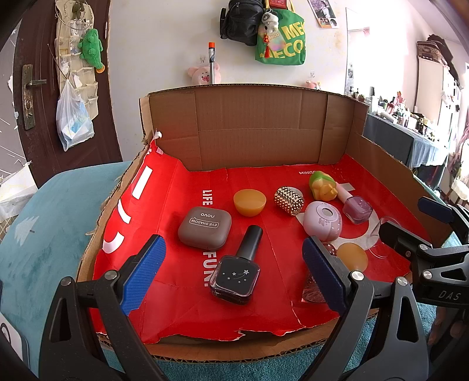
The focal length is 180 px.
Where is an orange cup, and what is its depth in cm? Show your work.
Position in the image: (250, 202)
Opposite edges: (233, 203), (266, 203)
Size in the image = 266 − 233 = 33 px
Real size ≈ 3.6 cm
Depth = focal length × real size / size in the image = 180 × 3.6 / 33 = 19.6 cm
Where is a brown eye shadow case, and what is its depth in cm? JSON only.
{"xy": [204, 226], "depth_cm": 16.9}
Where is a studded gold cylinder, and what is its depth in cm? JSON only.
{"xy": [289, 201], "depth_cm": 19.9}
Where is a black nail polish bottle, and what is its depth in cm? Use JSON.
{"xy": [239, 270], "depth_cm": 12.9}
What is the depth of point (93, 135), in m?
0.64
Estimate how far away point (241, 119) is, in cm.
25.5
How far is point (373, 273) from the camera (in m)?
0.13
